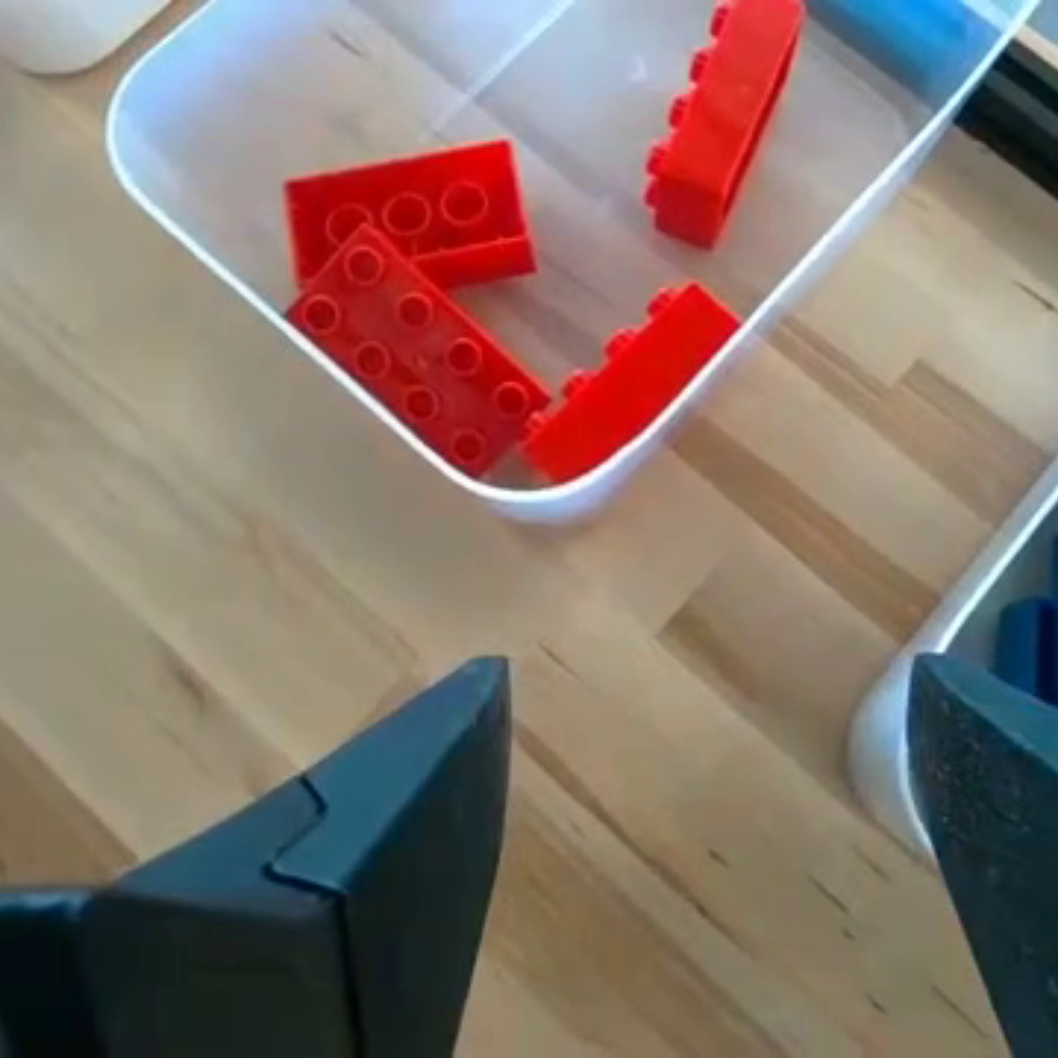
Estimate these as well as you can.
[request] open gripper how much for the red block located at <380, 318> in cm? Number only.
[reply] 3.1
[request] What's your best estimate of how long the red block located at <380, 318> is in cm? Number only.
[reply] 6.5
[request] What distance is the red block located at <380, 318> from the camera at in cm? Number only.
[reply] 24.1
